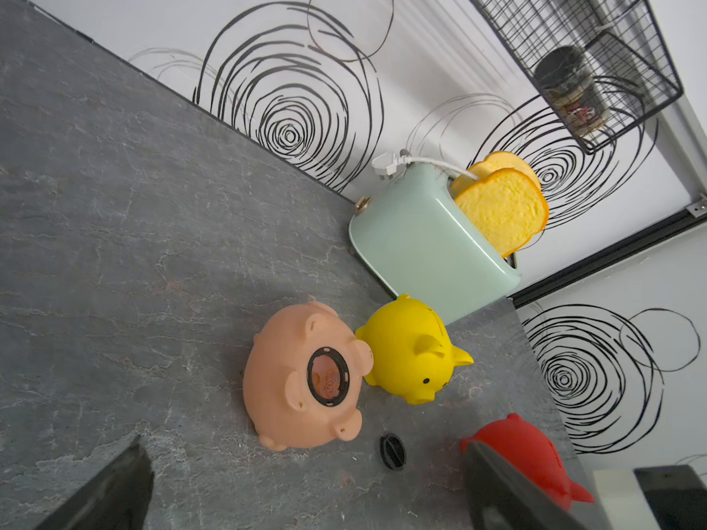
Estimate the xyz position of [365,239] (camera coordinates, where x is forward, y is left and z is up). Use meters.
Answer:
(0.524, -0.015, 0.036)

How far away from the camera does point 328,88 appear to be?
1.756 ft

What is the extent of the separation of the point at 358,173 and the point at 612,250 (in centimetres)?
63.7

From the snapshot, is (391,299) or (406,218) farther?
(391,299)

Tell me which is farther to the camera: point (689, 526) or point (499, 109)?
point (499, 109)

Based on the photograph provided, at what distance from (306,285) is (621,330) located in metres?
0.755

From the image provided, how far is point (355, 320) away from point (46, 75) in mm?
460

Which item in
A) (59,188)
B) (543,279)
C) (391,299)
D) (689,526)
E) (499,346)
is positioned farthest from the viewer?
(543,279)

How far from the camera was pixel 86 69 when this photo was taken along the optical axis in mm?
363

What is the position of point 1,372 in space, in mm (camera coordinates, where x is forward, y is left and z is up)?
(193, 240, -69)

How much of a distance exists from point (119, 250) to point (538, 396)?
0.816 metres

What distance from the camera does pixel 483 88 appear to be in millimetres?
571

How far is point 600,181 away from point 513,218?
0.378 metres

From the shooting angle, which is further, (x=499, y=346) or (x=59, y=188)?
(x=499, y=346)

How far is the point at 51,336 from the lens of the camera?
0.729 ft

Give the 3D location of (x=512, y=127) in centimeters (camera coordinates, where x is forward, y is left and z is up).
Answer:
(62.7, -26.8, 22.3)

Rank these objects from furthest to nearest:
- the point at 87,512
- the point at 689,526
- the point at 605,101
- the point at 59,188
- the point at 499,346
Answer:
1. the point at 499,346
2. the point at 605,101
3. the point at 59,188
4. the point at 689,526
5. the point at 87,512

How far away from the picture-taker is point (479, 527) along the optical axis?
3.60 inches

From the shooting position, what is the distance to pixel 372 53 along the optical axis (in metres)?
0.510

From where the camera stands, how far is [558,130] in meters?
0.642

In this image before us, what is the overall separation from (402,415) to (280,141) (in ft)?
1.492

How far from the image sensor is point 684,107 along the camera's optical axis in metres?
0.583

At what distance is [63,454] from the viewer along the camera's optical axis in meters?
0.198
